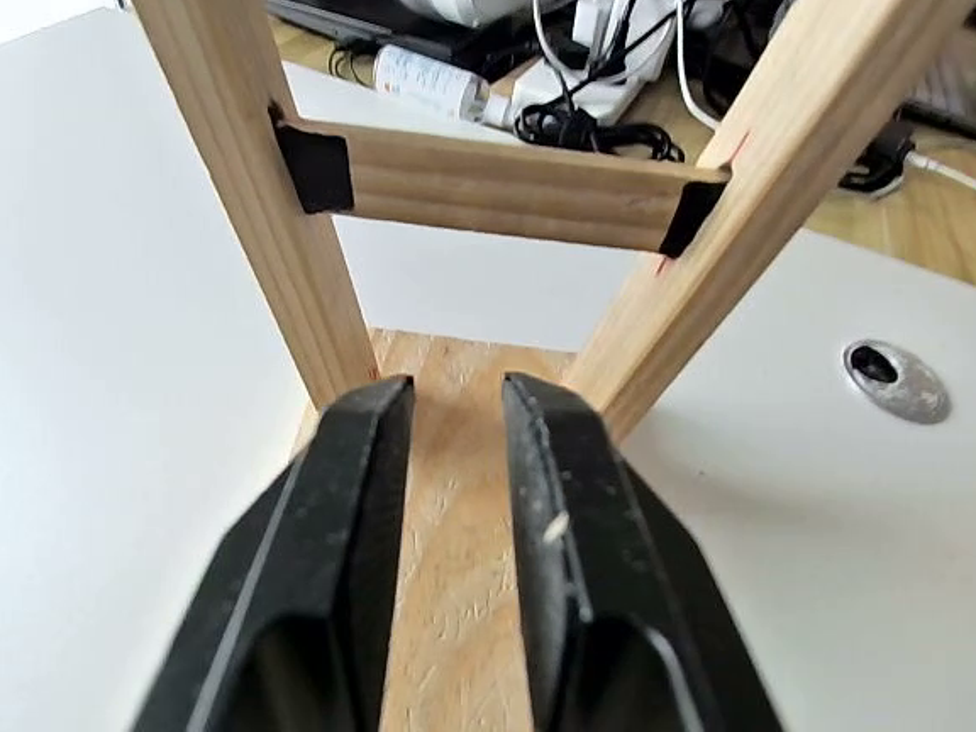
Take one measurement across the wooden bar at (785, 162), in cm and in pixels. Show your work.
Physical size ≈ 2.9 cm
Edge pixels: (725, 117), (825, 192)
Size in pixels = sqrt((825 - 725)^2 + (192 - 117)^2) = 125 px
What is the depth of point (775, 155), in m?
0.105
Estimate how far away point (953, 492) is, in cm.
24.3
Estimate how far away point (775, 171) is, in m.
0.106
